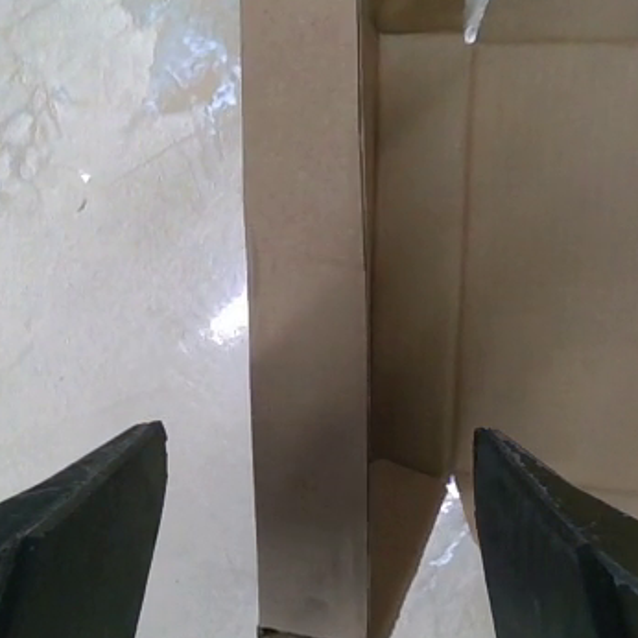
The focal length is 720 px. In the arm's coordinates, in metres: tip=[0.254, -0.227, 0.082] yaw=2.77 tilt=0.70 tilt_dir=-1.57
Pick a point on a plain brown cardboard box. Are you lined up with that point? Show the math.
Plain brown cardboard box: pixel (596, 231)
Spot straight below the gripper: (316, 439)
Gap right in the image ≈ 0.055 m
Gap up in the image ≈ 0.040 m
Image right, in the arm's axes = (cos(yaw), sin(yaw)) = (cos(2.77), sin(2.77)) = (-0.932, 0.363)
Image up, in the arm's axes = (-sin(yaw), cos(yaw)) = (-0.363, -0.932)
Move = gap right * image right + gap up * image up = 0.055 * (-0.932, 0.363) + 0.040 * (-0.363, -0.932) = (-0.066, -0.017) m
Goal = tip + move = (0.254, -0.227) + (-0.066, -0.017) = (0.188, -0.244) m
Distance to move = sqrt((-0.066)^2 + (-0.017)^2) = 0.068 m
Lined up (within 0.02 m)? 0.068 >= 0.02, so no
